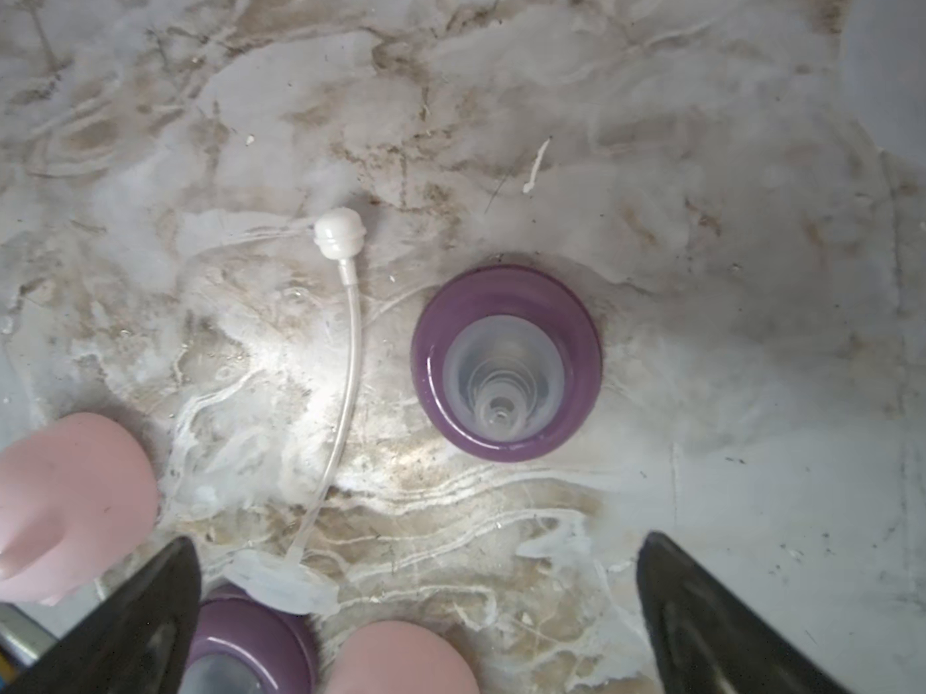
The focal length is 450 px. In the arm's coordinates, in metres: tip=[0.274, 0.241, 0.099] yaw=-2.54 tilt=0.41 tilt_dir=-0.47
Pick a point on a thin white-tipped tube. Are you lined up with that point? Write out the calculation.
Thin white-tipped tube: at (348, 263)
Spot straight below the gripper: (461, 440)
Offset right in the picture ≈ -0.046 m
Offset up in the picture ≈ 0.058 m
Picture right, in the arm's axes = (cos(yaw), sin(yaw)) = (cos(-2.54), sin(-2.54)) = (-0.824, -0.566)
Picture up, in the arm's axes = (-sin(yaw), cos(yaw)) = (0.566, -0.824)
Move = offset right * picture right + offset up * picture up = -0.046 * (-0.824, -0.566) + 0.058 * (0.566, -0.824) = (0.071, -0.022) m
Target = tip + move = (0.274, 0.241) + (0.071, -0.022) = (0.345, 0.219) m
Distance to move = sqrt(0.071^2 + (-0.022)^2) = 0.074 m
Lined up (within 0.02 m)? 0.074 >= 0.02, so no
